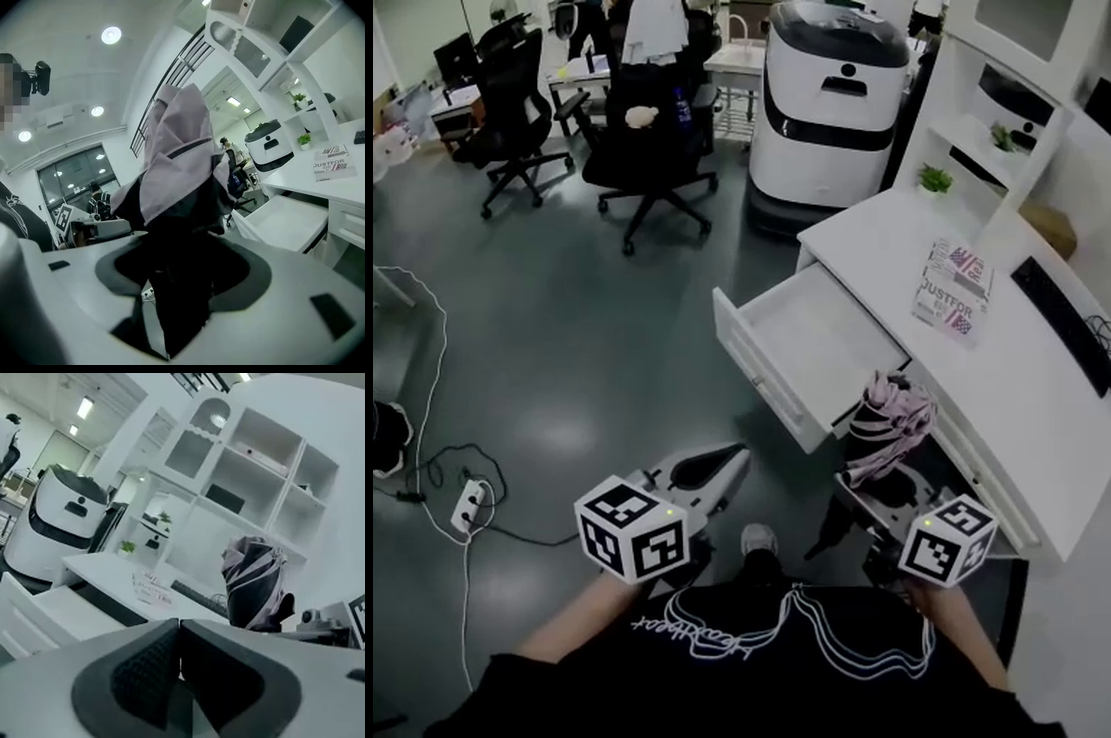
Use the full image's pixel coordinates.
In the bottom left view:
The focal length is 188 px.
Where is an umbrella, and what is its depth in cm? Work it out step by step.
Position in the image: (256, 578)
Opposite edges: (225, 583), (282, 583)
Span in the image = 282 - 225 = 57 px
Actual span ≈ 6.9 cm
Distance from the camera = focal length · actual span / span in the image = 188 · 6.9 / 57 = 22.8 cm
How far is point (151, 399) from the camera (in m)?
2.057
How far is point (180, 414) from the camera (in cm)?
232.1
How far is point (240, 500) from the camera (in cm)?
96.3
